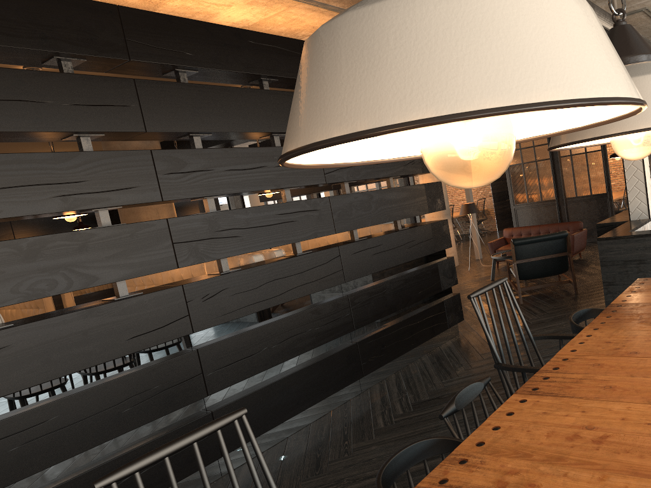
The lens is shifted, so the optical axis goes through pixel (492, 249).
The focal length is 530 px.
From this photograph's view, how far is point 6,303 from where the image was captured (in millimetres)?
2358

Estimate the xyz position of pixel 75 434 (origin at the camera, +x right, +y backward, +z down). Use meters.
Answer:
(-2.01, -2.55, 0.89)

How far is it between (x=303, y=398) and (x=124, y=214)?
10.5 feet

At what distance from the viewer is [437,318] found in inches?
200

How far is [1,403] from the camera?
2362 mm

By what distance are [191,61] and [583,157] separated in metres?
8.05

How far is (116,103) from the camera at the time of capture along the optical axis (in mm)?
2795

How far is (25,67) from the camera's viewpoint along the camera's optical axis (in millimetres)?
3388

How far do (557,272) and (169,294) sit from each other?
441cm

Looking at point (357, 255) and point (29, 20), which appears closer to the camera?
point (29, 20)

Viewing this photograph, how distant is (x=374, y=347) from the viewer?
4.33 m

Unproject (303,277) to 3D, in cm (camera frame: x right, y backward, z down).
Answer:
(-135, -376, 20)

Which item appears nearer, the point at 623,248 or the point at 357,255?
the point at 357,255

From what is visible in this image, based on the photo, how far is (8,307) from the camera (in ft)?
20.0

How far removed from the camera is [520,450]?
4.65 ft

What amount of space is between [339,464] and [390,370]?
4.72 ft

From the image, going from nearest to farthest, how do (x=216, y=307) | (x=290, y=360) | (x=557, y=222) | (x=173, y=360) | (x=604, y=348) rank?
1. (x=604, y=348)
2. (x=173, y=360)
3. (x=216, y=307)
4. (x=290, y=360)
5. (x=557, y=222)

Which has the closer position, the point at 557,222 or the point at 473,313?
the point at 473,313

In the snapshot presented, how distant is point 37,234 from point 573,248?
7.53 meters

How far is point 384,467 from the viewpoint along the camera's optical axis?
1553 millimetres

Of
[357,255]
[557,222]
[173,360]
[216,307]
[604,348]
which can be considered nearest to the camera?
[604,348]

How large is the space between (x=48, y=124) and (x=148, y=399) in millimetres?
1468

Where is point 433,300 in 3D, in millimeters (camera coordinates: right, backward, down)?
(-582, -5147, 496)
